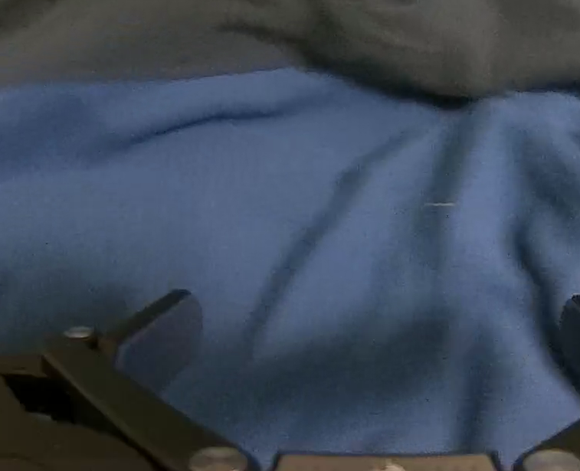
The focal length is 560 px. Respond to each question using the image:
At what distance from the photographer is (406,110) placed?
0.242 m

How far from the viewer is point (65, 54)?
0.892ft

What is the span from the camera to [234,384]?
0.194 metres

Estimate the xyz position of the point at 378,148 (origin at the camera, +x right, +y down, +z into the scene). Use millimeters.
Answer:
(37, -36, 234)

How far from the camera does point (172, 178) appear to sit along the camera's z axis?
25.0cm

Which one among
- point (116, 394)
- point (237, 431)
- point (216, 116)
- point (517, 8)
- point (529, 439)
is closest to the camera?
point (116, 394)

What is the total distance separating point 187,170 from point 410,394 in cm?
13.8

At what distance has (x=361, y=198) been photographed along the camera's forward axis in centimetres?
21.5

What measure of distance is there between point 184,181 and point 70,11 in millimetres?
123

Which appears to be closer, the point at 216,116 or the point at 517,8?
the point at 517,8

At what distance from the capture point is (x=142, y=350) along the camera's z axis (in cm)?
10.0

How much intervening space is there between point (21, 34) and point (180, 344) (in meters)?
0.250

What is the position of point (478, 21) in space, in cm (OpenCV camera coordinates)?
(8.2, -9.4, 22.9)

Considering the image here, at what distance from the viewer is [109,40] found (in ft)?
0.883

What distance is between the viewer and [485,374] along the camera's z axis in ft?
0.557

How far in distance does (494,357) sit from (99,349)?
12.6cm

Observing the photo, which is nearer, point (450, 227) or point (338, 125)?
point (450, 227)

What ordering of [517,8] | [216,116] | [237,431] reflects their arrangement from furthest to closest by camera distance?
[216,116] > [517,8] > [237,431]

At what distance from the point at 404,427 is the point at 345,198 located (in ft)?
0.306

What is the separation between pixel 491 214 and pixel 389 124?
67mm

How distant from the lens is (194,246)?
230mm

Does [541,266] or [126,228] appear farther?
[126,228]

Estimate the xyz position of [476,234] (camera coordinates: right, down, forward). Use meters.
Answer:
(0.065, 0.000, 0.192)
